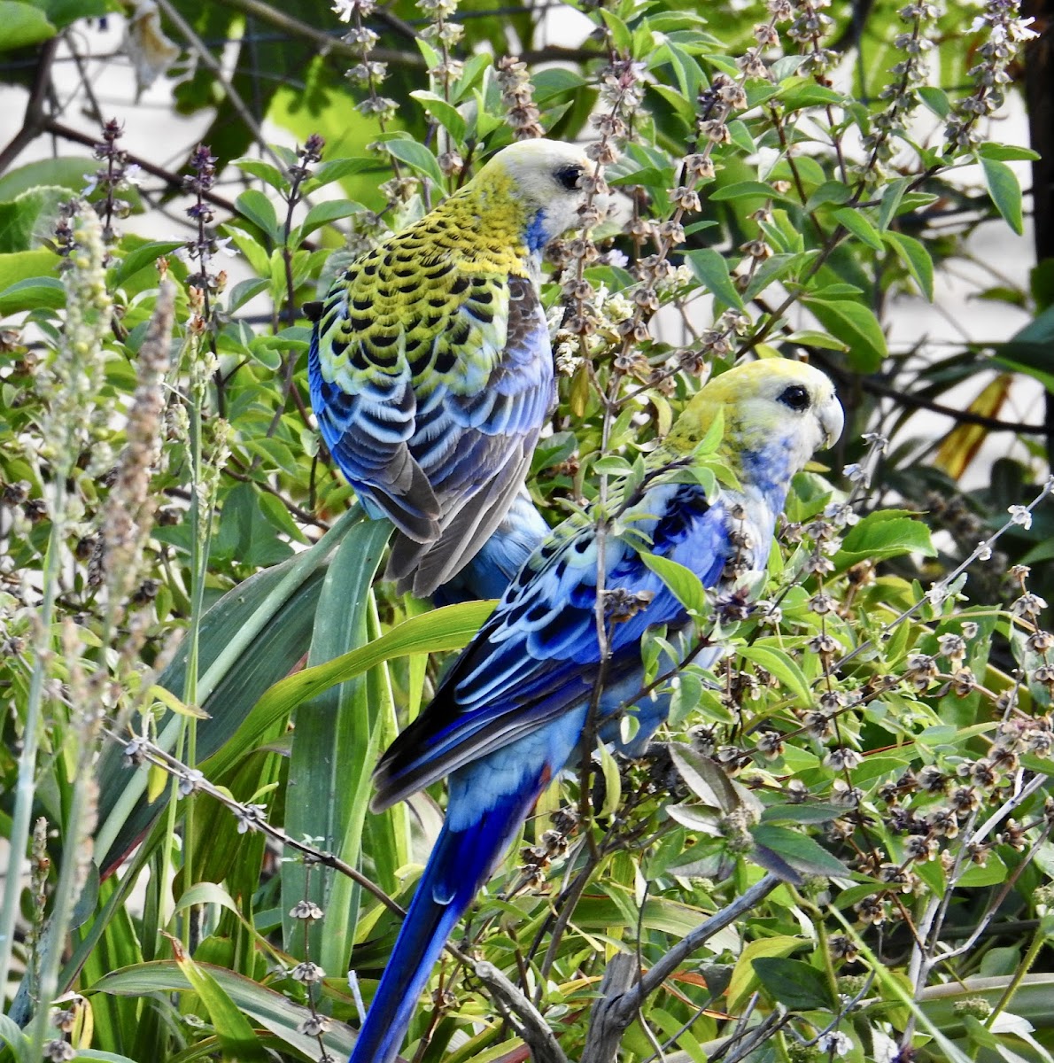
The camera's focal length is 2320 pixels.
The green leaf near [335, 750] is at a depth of 0.762 m.
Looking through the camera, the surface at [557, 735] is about 0.759 m away.
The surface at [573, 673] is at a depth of 0.745 m.
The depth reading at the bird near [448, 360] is 0.927 m.
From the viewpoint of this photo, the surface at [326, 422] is 0.917 m away.
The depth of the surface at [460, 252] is 0.961 m.
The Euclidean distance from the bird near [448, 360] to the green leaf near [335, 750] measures 0.219 m.
